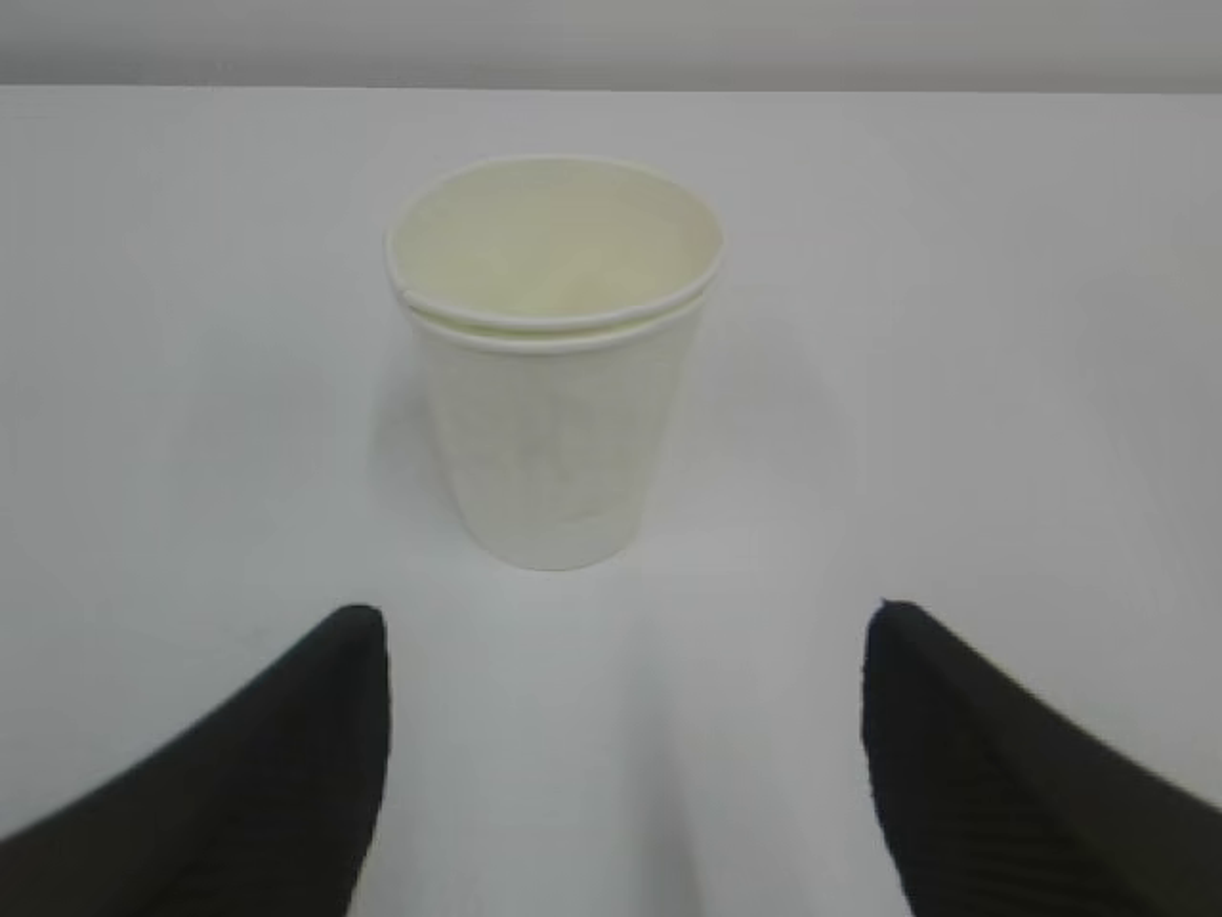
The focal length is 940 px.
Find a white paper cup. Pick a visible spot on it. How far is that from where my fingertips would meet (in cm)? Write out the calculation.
Where the fingertips would meet: at (628, 675), depth ≈ 12.0 cm
White paper cup: at (554, 276), depth ≈ 24.5 cm
Ahead = object depth - fingertip depth = 24.5 - 12.0 = 12.5 cm
Right of the fingertips ≈ -1.7 cm
Down from the fingertips ≈ -7.1 cm
Total distance = √(ahead² + right² + down²) = √(12.5² + (-1.7)² + (-7.1)²) = 14.5 cm
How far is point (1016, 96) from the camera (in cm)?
47.2
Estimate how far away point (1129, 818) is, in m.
0.072
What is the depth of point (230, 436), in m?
0.273
